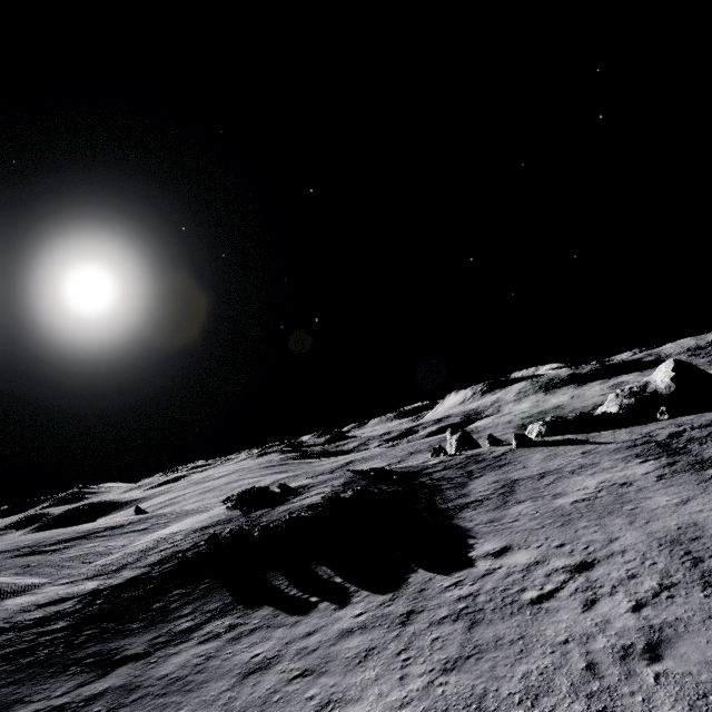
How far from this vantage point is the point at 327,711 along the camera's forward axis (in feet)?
26.5

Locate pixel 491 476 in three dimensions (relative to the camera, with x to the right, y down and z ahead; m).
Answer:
(9.44, 8.43, 24.88)

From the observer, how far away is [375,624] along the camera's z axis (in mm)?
11078

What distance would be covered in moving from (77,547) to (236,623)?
21.9 metres

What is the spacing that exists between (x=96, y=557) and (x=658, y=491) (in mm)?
32853

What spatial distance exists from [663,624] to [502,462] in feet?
67.6

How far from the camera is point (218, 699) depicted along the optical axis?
932cm

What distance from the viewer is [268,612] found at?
1348 centimetres

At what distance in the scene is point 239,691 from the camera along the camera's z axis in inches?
372

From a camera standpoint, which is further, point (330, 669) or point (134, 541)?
point (134, 541)

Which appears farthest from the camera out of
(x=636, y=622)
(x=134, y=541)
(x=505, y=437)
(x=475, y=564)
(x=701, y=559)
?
(x=505, y=437)

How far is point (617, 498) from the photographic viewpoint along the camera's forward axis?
16297mm

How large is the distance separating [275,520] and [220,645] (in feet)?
34.0

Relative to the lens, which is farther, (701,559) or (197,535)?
(197,535)

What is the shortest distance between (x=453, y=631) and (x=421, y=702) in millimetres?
2505

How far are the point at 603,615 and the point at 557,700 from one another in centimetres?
309

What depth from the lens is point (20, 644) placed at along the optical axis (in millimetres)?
14164

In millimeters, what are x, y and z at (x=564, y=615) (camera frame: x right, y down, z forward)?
(5466, 6807, 9328)

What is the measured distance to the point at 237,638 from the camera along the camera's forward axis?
12.2 m

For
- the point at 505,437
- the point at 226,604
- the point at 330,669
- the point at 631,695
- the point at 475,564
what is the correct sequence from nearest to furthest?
1. the point at 631,695
2. the point at 330,669
3. the point at 475,564
4. the point at 226,604
5. the point at 505,437

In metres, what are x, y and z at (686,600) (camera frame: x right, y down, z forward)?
(8.17, 6.03, 8.79)

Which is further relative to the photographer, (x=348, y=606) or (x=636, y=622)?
(x=348, y=606)

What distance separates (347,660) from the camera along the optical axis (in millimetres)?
9688
